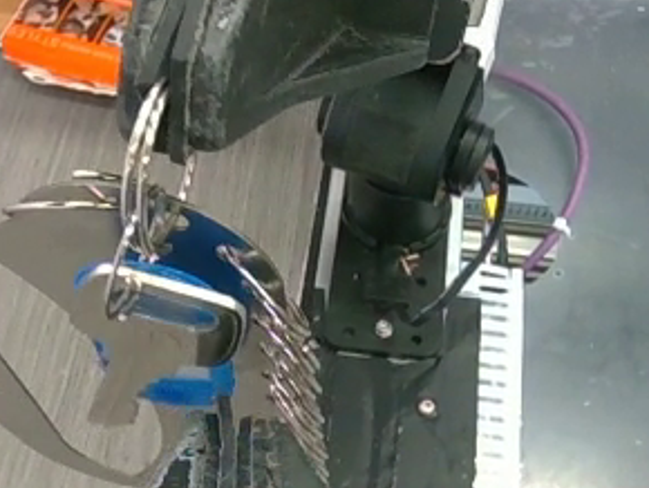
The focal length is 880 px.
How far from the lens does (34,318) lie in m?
0.533

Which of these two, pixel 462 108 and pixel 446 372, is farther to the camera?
pixel 446 372

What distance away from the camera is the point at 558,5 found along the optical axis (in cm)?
68.6

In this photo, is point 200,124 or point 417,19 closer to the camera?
point 200,124

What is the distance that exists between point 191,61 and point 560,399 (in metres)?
0.448

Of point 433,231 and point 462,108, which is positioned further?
point 433,231

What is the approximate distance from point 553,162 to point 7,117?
0.379 meters

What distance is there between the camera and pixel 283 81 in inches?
5.50

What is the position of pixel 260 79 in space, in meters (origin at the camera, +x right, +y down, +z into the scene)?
(-0.009, -0.023, 0.125)

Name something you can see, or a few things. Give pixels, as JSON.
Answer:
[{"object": "thin wire keyring", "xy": [142, 155]}, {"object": "small coil", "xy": [292, 372]}, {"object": "blue key", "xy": [164, 294]}]

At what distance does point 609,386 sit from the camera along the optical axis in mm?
519

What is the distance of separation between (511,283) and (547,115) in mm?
139

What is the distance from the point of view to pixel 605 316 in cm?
54.3

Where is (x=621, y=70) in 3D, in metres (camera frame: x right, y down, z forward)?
(0.209, -0.121, 0.652)

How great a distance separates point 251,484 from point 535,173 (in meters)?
0.521

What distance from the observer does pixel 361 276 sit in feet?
1.786

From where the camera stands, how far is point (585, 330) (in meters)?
0.538

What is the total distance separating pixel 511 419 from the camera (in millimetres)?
506
